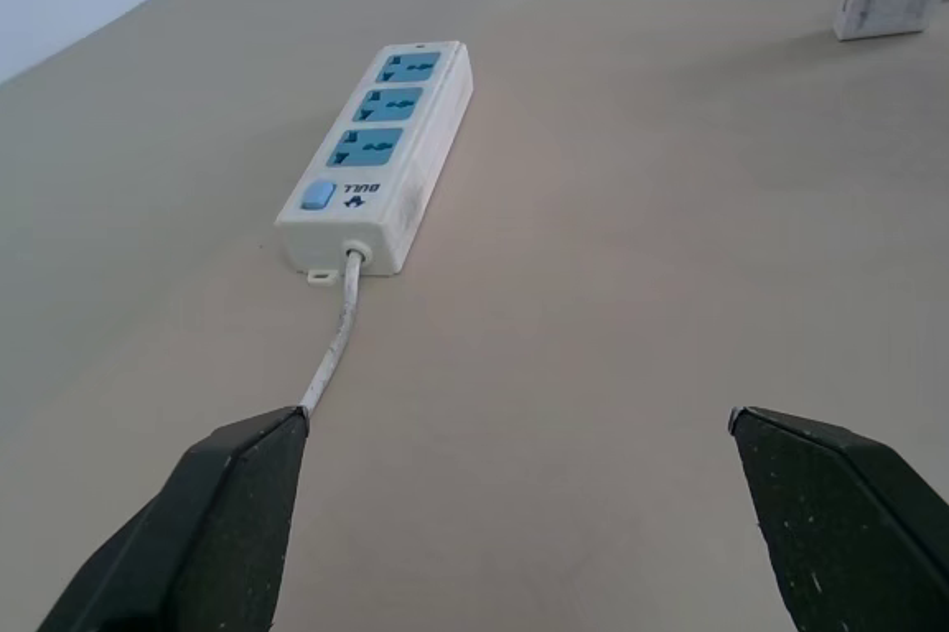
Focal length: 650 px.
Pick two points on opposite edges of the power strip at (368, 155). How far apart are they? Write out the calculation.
Real size ≈ 5.9 cm
Edges: (325, 138), (434, 182)
Size in the image = √((434 − 325)² + (182 − 138)²) = 118 px
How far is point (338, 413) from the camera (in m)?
0.259
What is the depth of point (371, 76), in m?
0.360
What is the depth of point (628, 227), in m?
0.304
